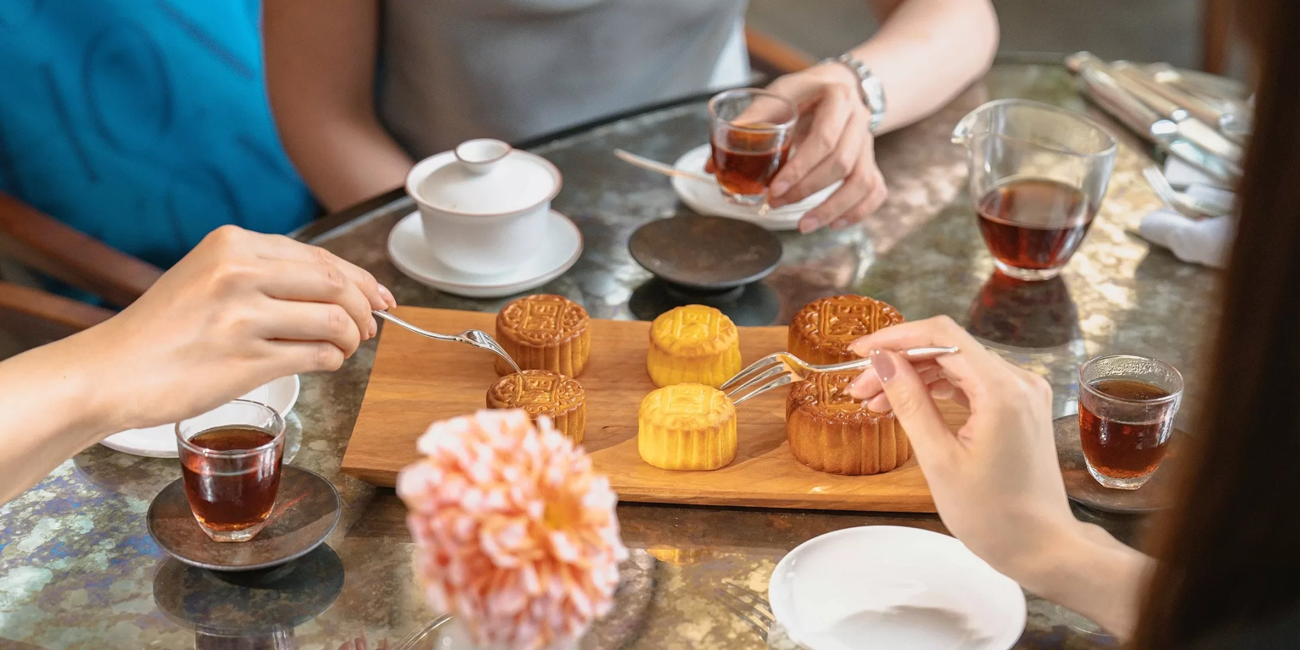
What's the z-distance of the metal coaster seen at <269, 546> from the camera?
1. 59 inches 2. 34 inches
2

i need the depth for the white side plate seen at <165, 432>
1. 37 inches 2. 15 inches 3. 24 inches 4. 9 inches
1

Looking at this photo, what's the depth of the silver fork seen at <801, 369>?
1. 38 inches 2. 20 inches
1

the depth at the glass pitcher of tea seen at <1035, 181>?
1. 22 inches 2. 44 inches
2

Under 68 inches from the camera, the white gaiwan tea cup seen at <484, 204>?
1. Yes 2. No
1

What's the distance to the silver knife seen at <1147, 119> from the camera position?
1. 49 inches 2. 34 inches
1

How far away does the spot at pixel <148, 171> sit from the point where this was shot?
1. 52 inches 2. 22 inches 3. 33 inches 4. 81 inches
1

